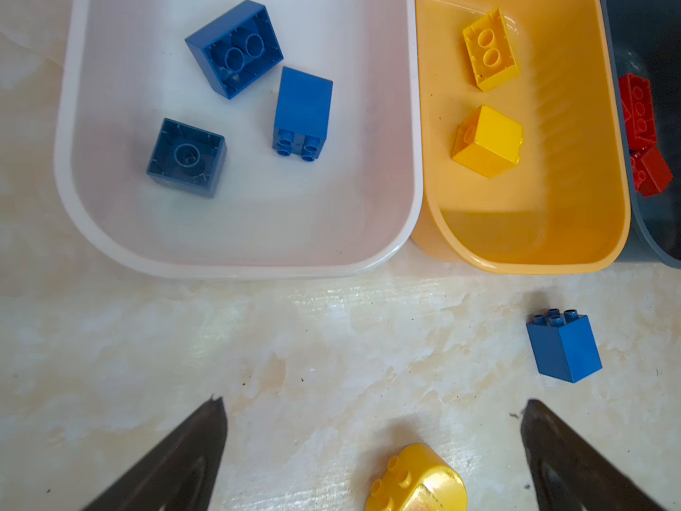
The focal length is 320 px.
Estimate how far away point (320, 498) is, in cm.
19.7
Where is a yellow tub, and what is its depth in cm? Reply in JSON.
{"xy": [542, 219], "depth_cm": 28.1}
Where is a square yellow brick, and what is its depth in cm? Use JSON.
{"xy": [489, 136], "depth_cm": 23.6}
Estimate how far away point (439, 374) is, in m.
0.234
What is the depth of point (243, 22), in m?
0.189
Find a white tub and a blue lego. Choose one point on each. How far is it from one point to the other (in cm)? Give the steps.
White tub: pixel (324, 217), depth ≈ 22.2 cm
Blue lego: pixel (235, 49), depth ≈ 19.5 cm
Offset in the image plane ≈ 10.7 cm
Depth offset = 22.2 - 19.5 = 2.7 cm
Total distance = √(offset in the image plane² + depth offset²) = √(10.7² + 2.7²) = 11.0 cm
